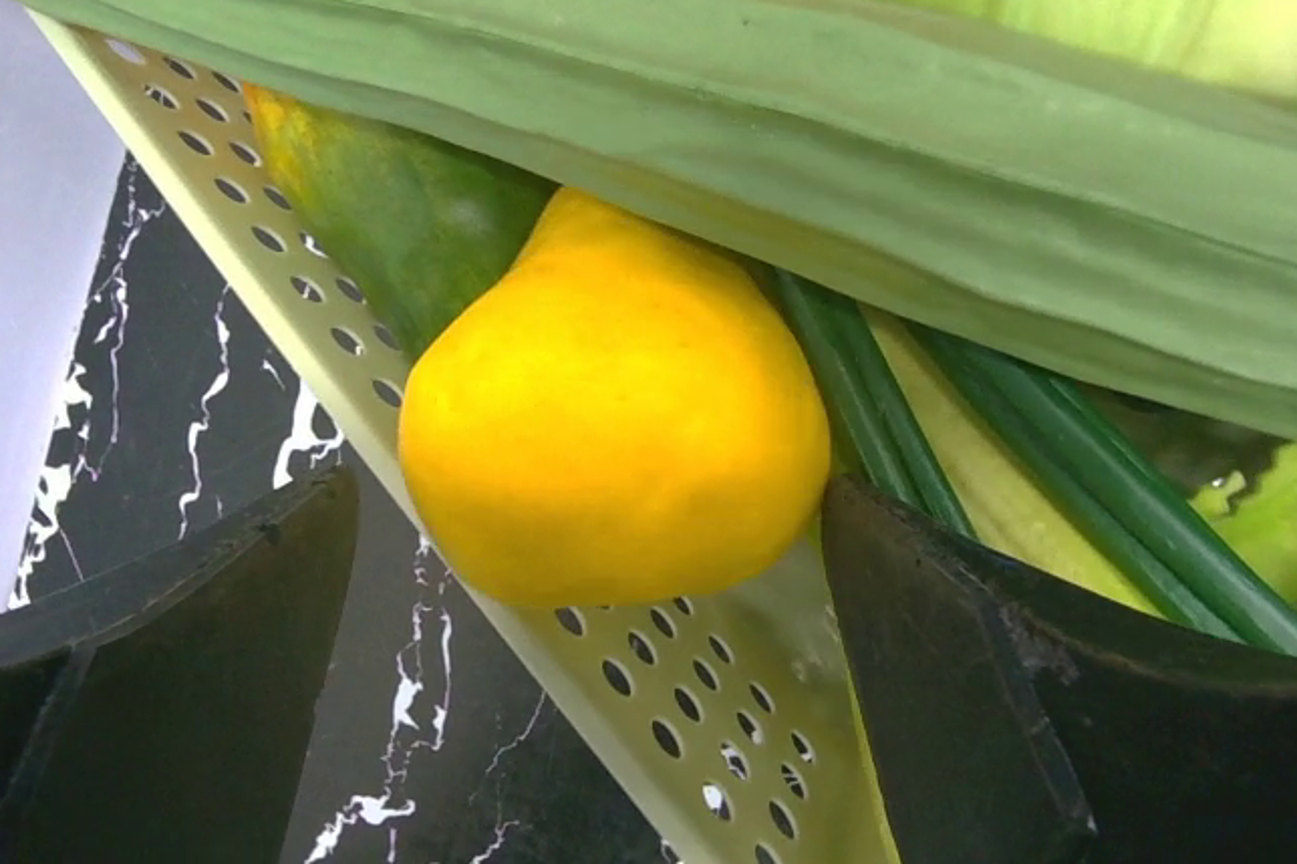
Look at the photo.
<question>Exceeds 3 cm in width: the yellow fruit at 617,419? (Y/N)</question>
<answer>Y</answer>
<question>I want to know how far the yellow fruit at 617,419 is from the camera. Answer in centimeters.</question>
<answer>12.1 cm</answer>
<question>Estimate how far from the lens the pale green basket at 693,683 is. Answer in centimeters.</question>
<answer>19.0 cm</answer>
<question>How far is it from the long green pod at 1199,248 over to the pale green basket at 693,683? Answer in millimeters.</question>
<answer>132 mm</answer>
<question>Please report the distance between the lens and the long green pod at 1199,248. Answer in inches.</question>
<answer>3.8 in</answer>
